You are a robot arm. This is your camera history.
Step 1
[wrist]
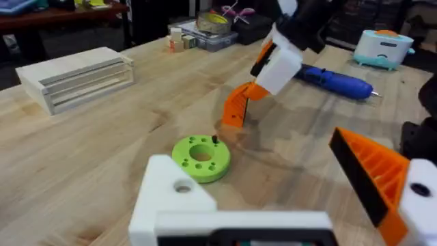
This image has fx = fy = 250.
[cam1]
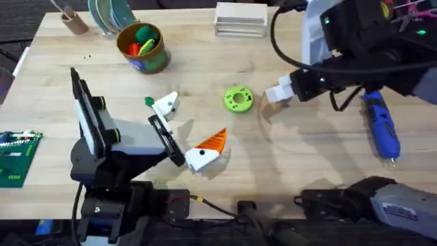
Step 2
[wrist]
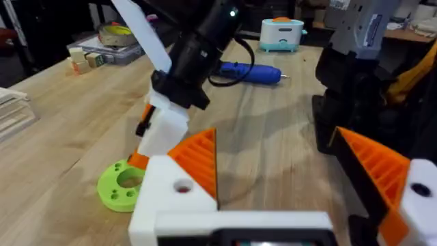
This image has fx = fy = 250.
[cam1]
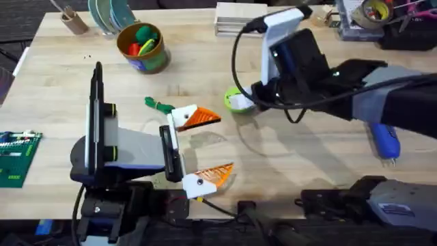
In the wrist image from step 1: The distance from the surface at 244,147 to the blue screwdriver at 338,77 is 33 cm.
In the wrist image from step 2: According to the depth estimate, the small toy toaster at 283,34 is 81 cm from the camera.
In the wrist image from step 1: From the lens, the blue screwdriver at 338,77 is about 59 cm away.
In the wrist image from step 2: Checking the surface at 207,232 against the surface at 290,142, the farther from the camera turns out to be the surface at 290,142.
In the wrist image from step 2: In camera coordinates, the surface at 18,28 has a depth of 223 cm.
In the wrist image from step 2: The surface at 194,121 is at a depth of 50 cm.
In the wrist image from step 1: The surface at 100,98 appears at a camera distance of 50 cm.
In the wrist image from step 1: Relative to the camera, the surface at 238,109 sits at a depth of 45 cm.
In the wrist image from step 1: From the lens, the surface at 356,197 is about 36 cm away.
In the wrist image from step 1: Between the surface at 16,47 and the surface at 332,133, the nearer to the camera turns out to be the surface at 332,133.
